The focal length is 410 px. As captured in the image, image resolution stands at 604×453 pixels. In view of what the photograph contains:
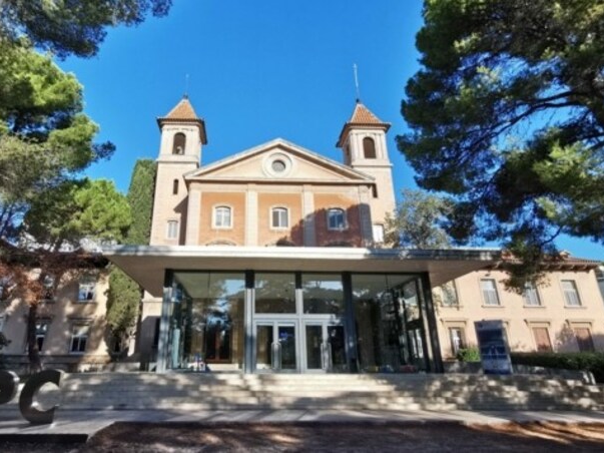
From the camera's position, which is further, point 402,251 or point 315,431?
point 402,251

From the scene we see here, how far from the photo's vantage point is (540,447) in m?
5.68

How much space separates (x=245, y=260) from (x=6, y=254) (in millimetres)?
7740

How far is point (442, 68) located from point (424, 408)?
763cm

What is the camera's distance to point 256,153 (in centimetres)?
2461

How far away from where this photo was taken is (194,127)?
94.0ft

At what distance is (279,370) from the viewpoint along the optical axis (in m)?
12.2

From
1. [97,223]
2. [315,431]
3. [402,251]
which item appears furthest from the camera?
[97,223]

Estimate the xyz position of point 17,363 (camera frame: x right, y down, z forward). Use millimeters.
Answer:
(-13657, 6568, 18536)

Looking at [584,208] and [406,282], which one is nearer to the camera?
[584,208]

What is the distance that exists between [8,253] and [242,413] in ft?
33.2

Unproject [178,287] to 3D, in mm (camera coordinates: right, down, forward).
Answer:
(-3992, 1958, 12864)

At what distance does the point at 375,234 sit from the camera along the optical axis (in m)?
25.5

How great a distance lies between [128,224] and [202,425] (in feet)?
46.9

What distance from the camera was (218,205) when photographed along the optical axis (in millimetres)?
22750

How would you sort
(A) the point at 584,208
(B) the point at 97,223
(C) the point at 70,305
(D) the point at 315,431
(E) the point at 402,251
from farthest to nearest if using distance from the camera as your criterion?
(C) the point at 70,305, (B) the point at 97,223, (E) the point at 402,251, (A) the point at 584,208, (D) the point at 315,431

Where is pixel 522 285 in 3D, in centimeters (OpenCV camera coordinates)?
(530, 142, 1028)

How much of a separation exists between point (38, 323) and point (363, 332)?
18.3m

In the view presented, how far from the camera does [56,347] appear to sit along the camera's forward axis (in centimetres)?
2059

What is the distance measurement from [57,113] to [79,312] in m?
13.2

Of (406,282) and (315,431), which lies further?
(406,282)

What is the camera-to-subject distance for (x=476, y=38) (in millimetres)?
8185

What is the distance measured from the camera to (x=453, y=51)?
28.4 ft
